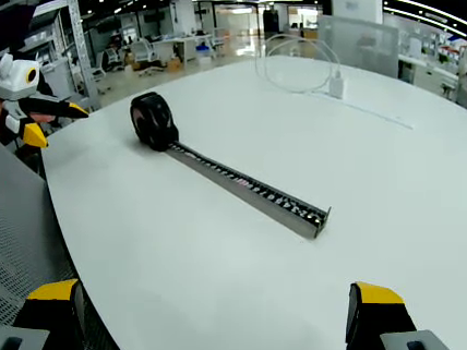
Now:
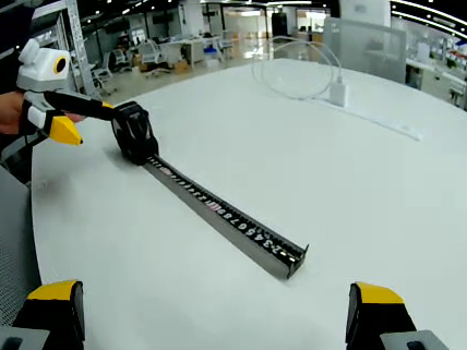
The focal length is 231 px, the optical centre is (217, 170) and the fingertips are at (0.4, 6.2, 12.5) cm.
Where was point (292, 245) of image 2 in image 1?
[316, 209]
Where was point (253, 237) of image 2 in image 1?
[281, 205]
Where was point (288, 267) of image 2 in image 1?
[315, 227]
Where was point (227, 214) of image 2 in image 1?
[255, 188]
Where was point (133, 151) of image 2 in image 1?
[155, 138]
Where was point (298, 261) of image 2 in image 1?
[322, 222]
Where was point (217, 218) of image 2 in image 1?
[246, 192]
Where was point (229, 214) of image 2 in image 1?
[257, 188]
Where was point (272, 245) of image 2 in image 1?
[298, 211]
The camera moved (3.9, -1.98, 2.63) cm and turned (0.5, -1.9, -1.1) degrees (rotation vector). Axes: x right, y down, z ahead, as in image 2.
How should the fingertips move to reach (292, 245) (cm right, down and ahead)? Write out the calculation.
In image 1: (316, 209)
Lens distortion: too large to triangulate
Depth by eye ≈ 17.6 cm
Right of the camera ≈ 6.1 cm
Down from the camera ≈ 6.1 cm
From the fingertips = (right, down, depth) − fingertips = (6.1, 6.1, 17.6) − (0.4, 6.2, 12.5) = (5.7, -0.1, 5.1) cm
Between the fingers? no
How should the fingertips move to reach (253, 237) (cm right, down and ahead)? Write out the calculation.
In image 1: (281, 205)
Lens distortion: small
Without the rotation = (281, 205) rotated by (-0.5, 1.9, 1.1) degrees = (289, 209)
Shift in x = 289 − 253 = 36 px
Pixels from centre = 289 − 217 = 72 px
Depth = (focal length × move right − pixels from centre × move ahead) / shift = (231 × 3.9 − 72 × 2.63) / 36 = (900.9 − 189.36) / 36 = 711.54 / 36 = 19.8 cm
Right of the camera ≈ 3.2 cm
Down from the camera ≈ 5.9 cm
From the fingertips = (right, down, depth) − fingertips = (3.2, 5.9, 19.8) − (0.4, 6.2, 12.5) = (2.8, -0.3, 7.3) cm
Between the fingers? no
